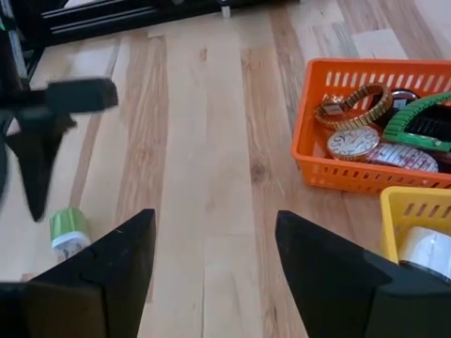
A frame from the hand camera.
left/right distance from the fingertips to the yellow basket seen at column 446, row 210
I need it in centimeters. Answer: right: 15.9
What forward advance puts the fingertips level with the yellow basket in centimeters? Leave out the unit. Answer: 8.1
